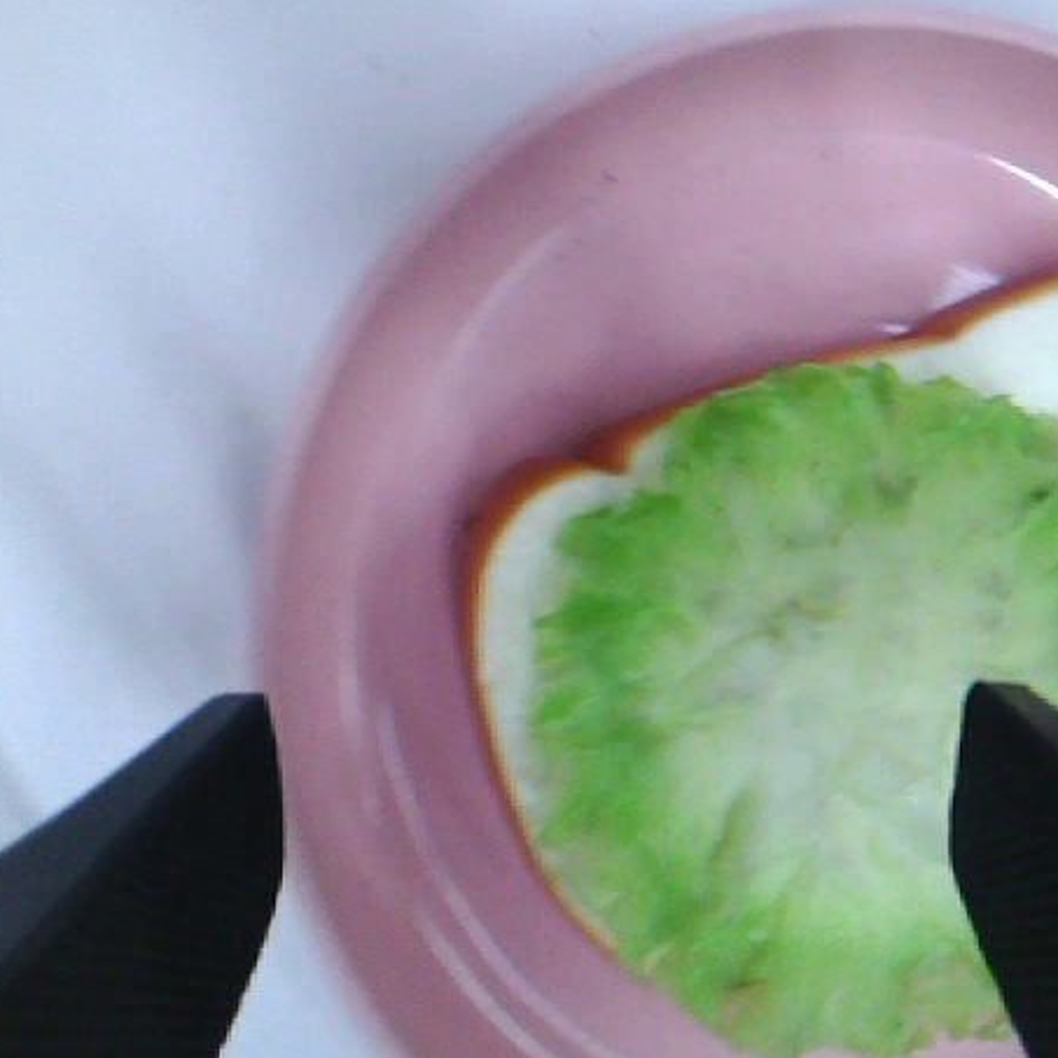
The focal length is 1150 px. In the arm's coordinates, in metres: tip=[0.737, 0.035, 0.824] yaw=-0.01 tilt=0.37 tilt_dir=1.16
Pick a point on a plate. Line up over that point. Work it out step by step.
Plate: pixel (767, 192)
Going straight down, the gripper lands at: (548, 658)
Gap right in the picture ≈ 0.038 m
Gap up in the picture ≈ 0.078 m
Picture right, in the arm's axes = (cos(yaw), sin(yaw)) = (cos(-0.01), sin(-0.01)) = (1.000, -0.010)
Picture up, in the arm's axes = (-sin(yaw), cos(yaw)) = (0.010, 1.000)
Move = gap right * picture right + gap up * picture up = 0.038 * (1.000, -0.010) + 0.078 * (0.010, 1.000) = (0.039, 0.078) m
Target = tip + move = (0.737, 0.035) + (0.039, 0.078) = (0.776, 0.113) m
Length of the move = sqrt(0.039^2 + 0.078^2) = 0.087 m
Lined up before the move (within 0.02 m)? 0.087 >= 0.02, so no
